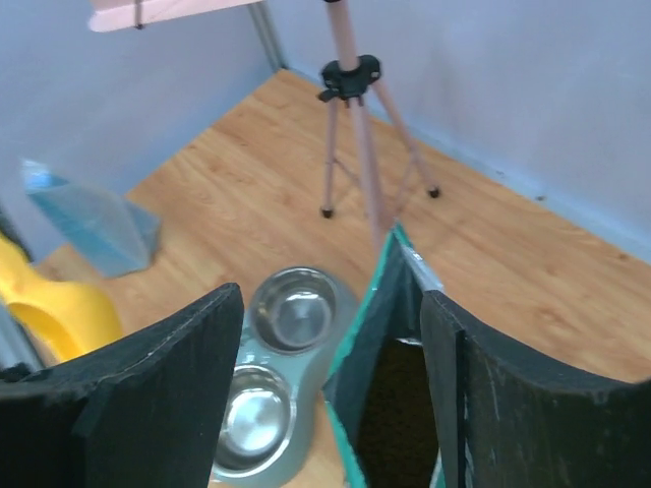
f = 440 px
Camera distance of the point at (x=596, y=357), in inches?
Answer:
Around 21.1 inches.
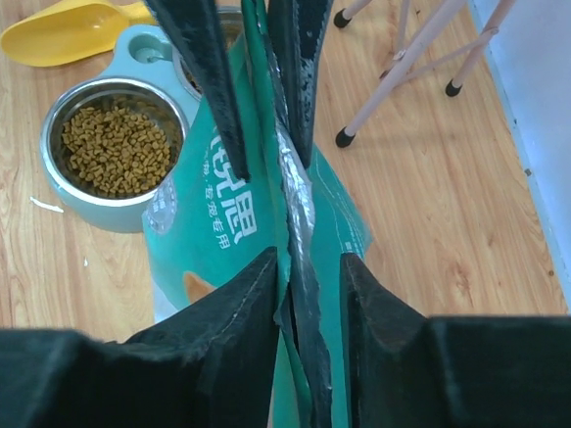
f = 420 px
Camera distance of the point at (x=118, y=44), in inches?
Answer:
Around 17.5 inches.
